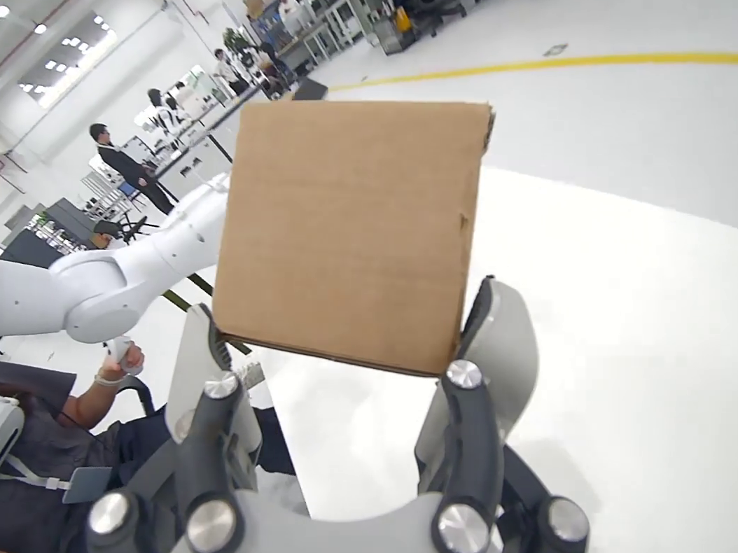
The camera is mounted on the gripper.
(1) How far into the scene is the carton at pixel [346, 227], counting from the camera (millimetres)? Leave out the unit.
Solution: 100
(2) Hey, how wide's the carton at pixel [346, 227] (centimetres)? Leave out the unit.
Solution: 7.7
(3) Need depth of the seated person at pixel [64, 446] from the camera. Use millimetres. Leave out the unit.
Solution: 671
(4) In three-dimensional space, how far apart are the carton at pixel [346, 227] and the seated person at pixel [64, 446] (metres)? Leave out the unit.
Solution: 0.894
